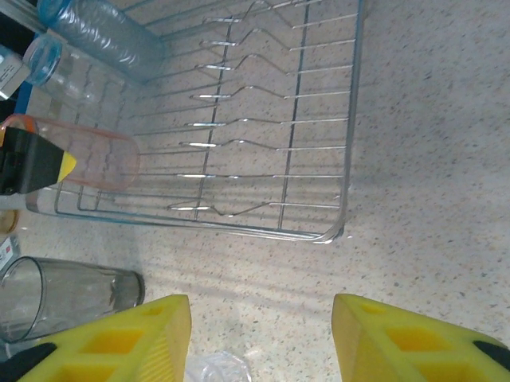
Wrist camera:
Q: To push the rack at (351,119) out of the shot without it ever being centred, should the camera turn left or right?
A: Left.
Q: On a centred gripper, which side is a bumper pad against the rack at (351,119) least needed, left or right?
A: Left.
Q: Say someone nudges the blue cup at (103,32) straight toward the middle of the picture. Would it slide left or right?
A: Right.
